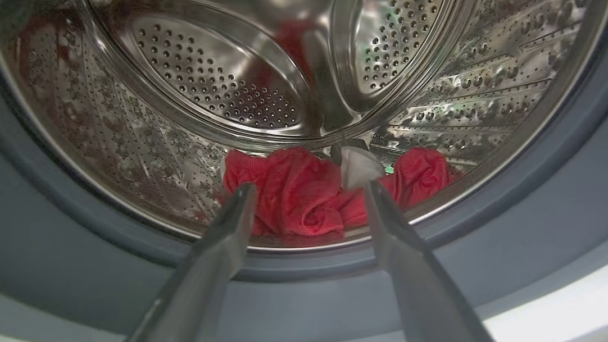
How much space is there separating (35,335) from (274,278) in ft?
0.485

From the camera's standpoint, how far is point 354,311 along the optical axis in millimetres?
211

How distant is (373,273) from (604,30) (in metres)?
0.226

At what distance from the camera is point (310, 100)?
0.507 metres

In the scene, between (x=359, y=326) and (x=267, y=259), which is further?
(x=267, y=259)

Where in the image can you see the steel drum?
(211,80)

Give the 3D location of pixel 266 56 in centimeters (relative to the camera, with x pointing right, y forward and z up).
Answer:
(-6.2, 45.7, 19.0)

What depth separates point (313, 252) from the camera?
0.264 m

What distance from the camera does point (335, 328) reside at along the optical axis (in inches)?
7.93

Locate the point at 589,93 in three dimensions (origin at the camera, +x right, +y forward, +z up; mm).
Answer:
(174, 154, 48)

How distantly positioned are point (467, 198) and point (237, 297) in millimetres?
206

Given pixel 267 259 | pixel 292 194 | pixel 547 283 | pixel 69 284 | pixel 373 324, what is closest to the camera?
pixel 69 284

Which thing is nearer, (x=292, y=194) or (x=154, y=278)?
(x=154, y=278)

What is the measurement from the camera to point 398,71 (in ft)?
1.556

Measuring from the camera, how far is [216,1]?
1.306 feet

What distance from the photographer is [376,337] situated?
7.59 inches

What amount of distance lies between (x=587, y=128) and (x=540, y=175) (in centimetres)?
4.1

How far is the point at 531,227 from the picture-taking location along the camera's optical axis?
17.9cm
